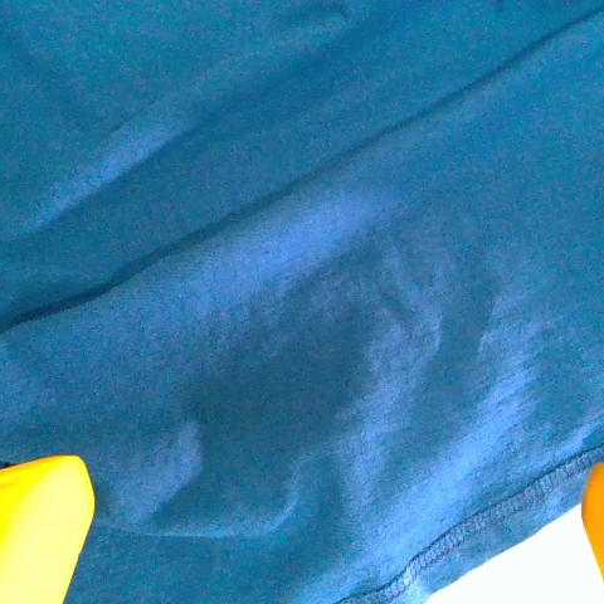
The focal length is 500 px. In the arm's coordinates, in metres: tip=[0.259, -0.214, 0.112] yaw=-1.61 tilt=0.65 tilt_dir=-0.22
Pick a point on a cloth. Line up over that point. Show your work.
Cloth: pixel (315, 290)
Where the gripper would land: (303, 443)
Error right in the picture ≈ 0.005 m
Error up in the picture ≈ 0.059 m
Picture right, in the arm's axes = (cos(yaw), sin(yaw)) = (cos(-1.61), sin(-1.61)) = (-0.039, -0.999)
Picture up, in the arm's axes = (-sin(yaw), cos(yaw)) = (0.999, -0.039)
Move = error right × picture right + error up × picture up = 0.005 × (-0.039, -0.999) + 0.059 × (0.999, -0.039) = (0.059, -0.007) m
New position = tip + move = (0.259, -0.214) + (0.059, -0.007) = (0.318, -0.221) m
Distance to move = √(0.059² + (-0.007)²) = 0.059 m
Lined up before the move (within 0.02 m)? 0.059 ≥ 0.02, so no
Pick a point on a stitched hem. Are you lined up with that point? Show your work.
Stitched hem: pixel (544, 491)
Where the gripper would land: (303, 443)
Error right in the picture ≈ 0.096 m
Error up in the picture ≈ -0.019 m
Picture right, in the arm's axes = (cos(yaw), sin(yaw)) = (cos(-1.61), sin(-1.61)) = (-0.039, -0.999)
Picture up, in the arm's axes = (-sin(yaw), cos(yaw)) = (0.999, -0.039)
Move = error right × picture right + error up × picture up = 0.096 × (-0.039, -0.999) + (-0.019) × (0.999, -0.039) = (-0.023, -0.095) m
New position = tip + move = (0.259, -0.214) + (-0.023, -0.095) = (0.236, -0.309) m
Distance to move = √((-0.023)² + (-0.095)²) = 0.098 m
Lined up (within 0.02 m)? 0.098 ≥ 0.02, so no
